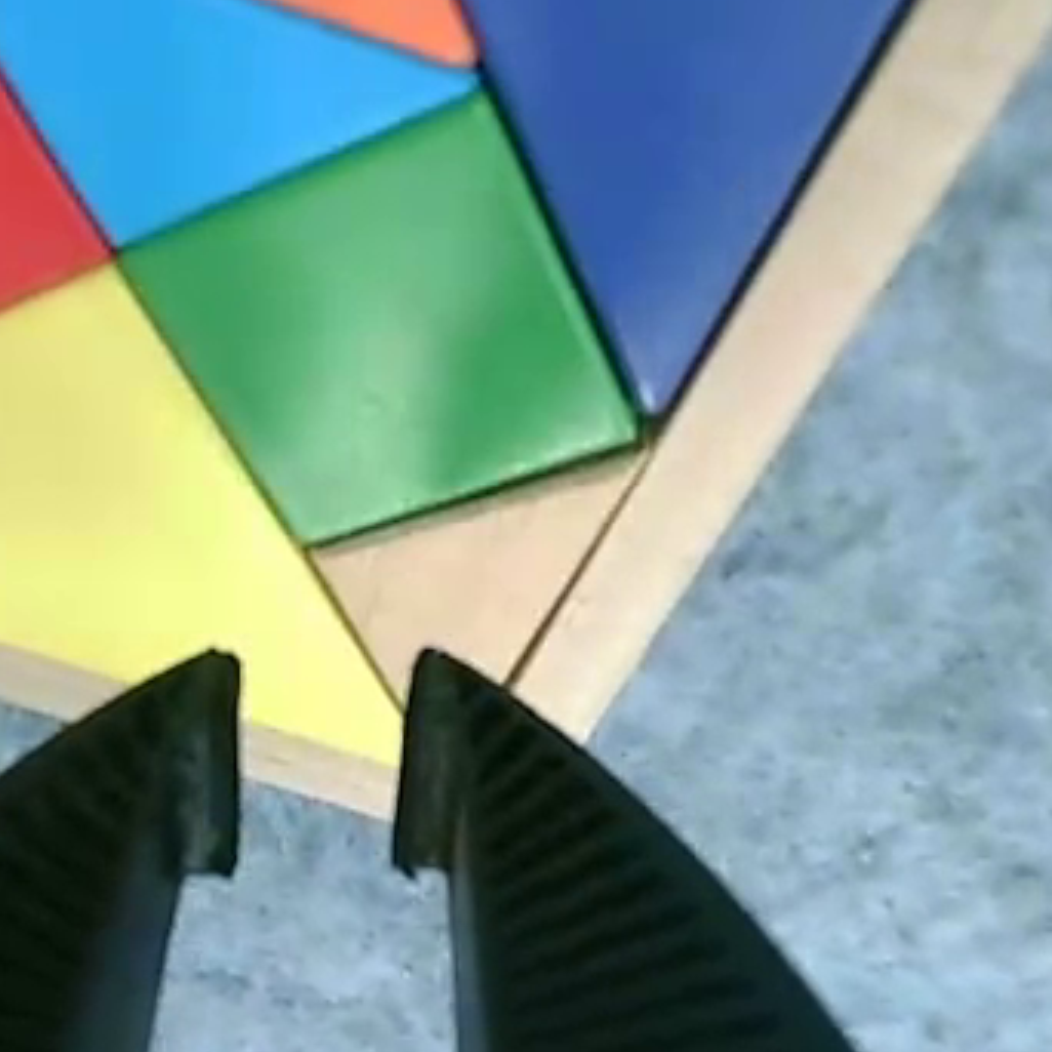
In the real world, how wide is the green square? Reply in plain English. Probably around 0.035 meters.
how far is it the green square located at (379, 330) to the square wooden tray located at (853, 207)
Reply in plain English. I'd say 0.041 meters.
